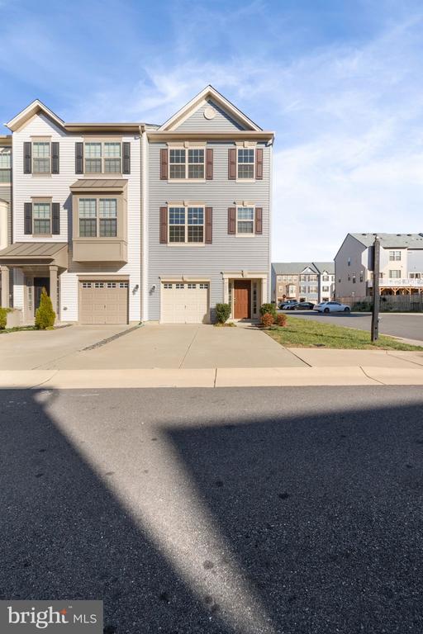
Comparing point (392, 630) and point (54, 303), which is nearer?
point (392, 630)

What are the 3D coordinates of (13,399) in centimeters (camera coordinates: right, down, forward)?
(-336, 141, 548)

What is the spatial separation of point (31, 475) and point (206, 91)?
20757 mm

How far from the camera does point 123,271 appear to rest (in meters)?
18.6

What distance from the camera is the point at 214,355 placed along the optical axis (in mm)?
9312

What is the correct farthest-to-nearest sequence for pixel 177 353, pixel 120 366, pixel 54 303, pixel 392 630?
pixel 54 303 > pixel 177 353 > pixel 120 366 > pixel 392 630

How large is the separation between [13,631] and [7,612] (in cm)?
10

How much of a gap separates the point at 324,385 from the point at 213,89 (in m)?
18.5

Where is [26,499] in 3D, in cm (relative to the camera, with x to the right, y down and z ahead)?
(-159, 156, 276)

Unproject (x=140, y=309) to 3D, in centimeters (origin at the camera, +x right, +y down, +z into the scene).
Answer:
(-411, -41, 1873)

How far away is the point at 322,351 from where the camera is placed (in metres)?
9.68

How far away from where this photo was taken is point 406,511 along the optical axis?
8.49ft

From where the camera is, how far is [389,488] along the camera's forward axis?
2.91 m

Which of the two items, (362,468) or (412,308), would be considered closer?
(362,468)

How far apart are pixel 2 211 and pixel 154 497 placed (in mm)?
20700

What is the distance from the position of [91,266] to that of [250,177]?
10441mm

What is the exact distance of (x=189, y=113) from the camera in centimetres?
1858

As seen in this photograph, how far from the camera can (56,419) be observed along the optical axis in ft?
15.0

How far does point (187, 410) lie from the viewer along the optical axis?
4906mm

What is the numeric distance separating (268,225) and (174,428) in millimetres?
16076

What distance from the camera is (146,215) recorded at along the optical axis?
18.6 metres

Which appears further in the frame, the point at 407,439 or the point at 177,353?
the point at 177,353

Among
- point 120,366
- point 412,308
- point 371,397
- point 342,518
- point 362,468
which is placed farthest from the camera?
point 412,308
